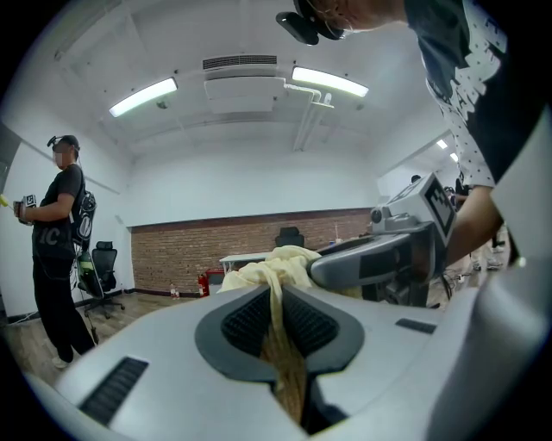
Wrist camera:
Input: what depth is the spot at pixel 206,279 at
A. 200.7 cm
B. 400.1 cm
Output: A
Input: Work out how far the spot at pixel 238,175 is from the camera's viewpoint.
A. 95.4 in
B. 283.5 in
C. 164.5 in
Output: A
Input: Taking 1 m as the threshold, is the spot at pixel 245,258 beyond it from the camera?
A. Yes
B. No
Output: A
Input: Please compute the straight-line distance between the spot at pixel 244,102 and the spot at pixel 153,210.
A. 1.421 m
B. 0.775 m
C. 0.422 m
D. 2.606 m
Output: D
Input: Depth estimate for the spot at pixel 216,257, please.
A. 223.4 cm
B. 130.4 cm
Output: A
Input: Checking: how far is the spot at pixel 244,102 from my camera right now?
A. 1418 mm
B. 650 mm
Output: A
